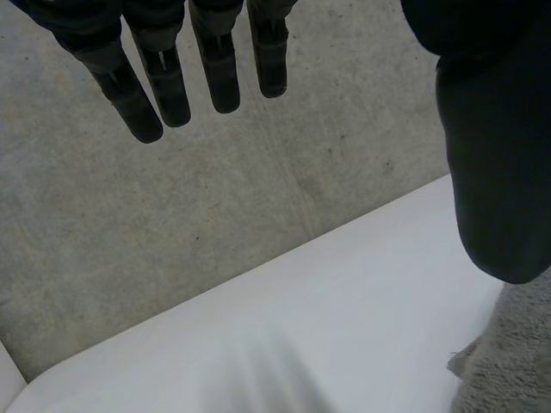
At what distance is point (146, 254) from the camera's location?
610mm

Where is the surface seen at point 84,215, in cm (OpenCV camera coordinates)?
(-33.1, 1.1, 57.9)

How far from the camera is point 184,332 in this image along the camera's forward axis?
1.619ft

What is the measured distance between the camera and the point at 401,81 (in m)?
0.710

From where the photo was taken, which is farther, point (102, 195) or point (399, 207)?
point (399, 207)

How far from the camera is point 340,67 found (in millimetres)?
674

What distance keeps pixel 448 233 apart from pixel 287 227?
1.000 ft

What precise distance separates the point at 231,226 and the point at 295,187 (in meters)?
0.149

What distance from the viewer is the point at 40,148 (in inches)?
21.84

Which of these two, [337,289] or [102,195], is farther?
[102,195]

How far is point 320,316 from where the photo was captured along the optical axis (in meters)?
0.384

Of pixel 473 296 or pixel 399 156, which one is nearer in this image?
pixel 473 296

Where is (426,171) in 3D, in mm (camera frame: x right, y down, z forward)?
(332, -83, 743)

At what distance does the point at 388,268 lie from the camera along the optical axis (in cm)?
42.8

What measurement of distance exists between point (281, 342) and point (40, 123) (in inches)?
20.56

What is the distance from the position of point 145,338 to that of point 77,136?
1.164 feet

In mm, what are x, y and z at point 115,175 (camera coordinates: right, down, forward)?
(-280, -58, 587)

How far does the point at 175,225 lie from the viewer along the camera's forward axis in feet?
2.029

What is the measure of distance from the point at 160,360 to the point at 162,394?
86mm

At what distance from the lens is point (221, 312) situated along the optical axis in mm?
509

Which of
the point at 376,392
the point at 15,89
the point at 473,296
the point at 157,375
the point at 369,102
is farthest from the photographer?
the point at 369,102

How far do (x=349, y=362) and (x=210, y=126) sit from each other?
47.2cm

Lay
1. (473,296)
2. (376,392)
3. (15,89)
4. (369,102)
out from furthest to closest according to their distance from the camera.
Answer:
(369,102)
(15,89)
(473,296)
(376,392)
